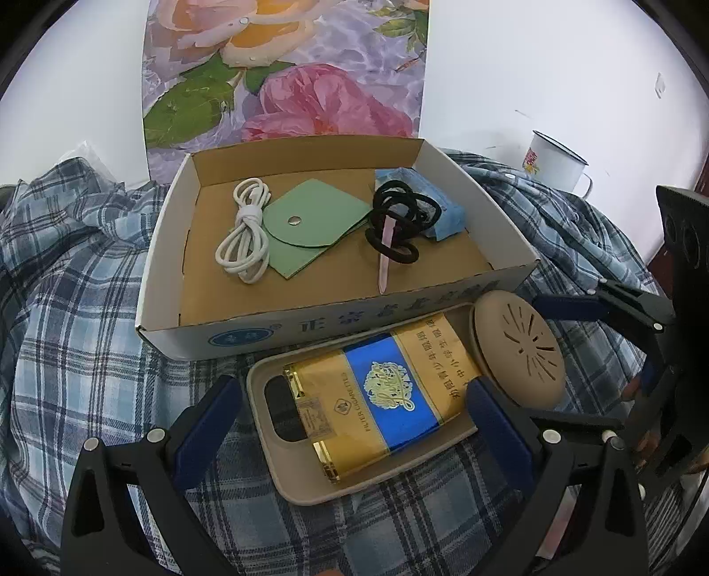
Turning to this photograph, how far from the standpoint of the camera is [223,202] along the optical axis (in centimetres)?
20.5

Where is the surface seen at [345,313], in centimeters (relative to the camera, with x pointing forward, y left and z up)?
(12.4, 0.4, -0.7)

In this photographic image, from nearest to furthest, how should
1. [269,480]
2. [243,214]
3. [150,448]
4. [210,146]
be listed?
[150,448] < [269,480] < [243,214] < [210,146]

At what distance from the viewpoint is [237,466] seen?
99 millimetres

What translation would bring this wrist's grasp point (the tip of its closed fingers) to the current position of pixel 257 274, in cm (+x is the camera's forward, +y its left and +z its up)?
(2.4, 5.7, 4.9)

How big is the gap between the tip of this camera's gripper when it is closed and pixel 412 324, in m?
0.036

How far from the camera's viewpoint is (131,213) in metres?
0.164

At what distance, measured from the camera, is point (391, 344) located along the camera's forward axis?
0.400ft

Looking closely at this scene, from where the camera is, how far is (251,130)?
8.51 inches

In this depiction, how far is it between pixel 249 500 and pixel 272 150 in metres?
0.261

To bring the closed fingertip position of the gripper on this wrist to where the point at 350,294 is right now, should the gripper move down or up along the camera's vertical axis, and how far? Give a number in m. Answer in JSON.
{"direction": "up", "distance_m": 0.038}

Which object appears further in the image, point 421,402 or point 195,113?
point 195,113

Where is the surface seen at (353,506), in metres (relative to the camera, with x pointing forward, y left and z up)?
(0.096, 0.000, -0.093)

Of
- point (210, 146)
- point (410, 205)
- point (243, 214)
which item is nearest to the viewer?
point (243, 214)

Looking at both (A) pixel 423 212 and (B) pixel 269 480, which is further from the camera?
(A) pixel 423 212

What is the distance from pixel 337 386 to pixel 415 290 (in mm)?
57

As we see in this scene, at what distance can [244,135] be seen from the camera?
0.713 ft

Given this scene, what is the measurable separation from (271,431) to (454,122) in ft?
1.456

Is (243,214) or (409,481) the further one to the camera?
(243,214)

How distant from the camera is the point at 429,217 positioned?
194 millimetres

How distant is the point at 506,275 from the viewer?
0.507ft

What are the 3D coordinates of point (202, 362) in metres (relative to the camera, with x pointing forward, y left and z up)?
(0.128, 0.082, -0.034)

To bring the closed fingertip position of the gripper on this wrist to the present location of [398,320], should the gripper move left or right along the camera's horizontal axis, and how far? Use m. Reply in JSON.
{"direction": "right", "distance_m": 0.025}

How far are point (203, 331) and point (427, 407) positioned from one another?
102mm

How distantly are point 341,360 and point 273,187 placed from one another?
7.06 inches

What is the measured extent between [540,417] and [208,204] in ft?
0.876

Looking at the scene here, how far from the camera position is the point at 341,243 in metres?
0.192
